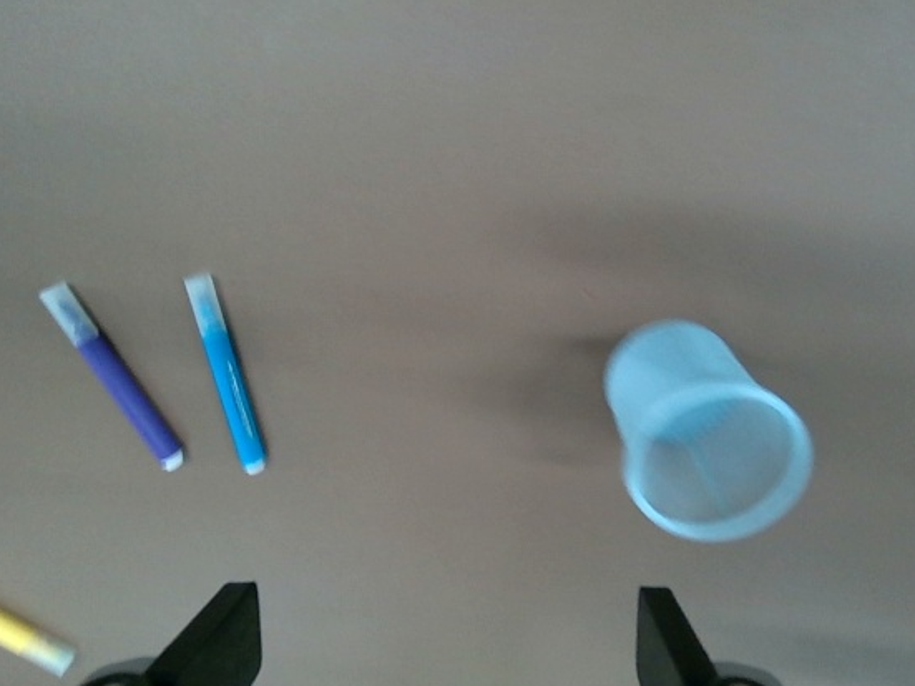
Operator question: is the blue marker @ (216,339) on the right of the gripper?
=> no
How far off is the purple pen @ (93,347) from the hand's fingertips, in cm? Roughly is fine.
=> around 34 centimeters
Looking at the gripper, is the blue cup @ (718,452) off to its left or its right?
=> right
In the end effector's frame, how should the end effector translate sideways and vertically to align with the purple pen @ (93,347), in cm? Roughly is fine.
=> left 24 centimeters / up 5 centimeters
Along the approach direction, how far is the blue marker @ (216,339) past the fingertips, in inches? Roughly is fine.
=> around 9 inches
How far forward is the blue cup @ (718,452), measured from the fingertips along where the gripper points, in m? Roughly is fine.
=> around 0.22 meters
